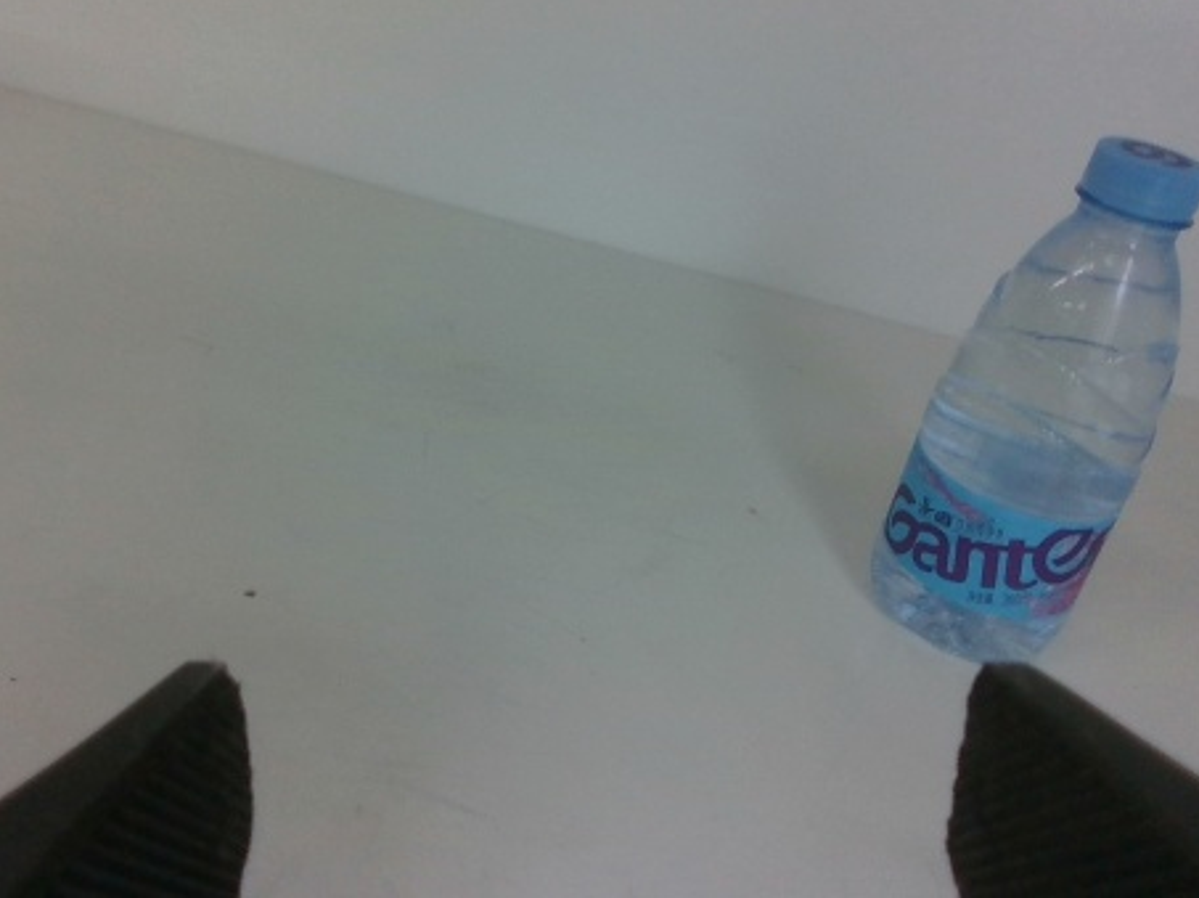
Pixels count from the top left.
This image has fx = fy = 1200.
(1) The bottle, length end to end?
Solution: 0.166 meters
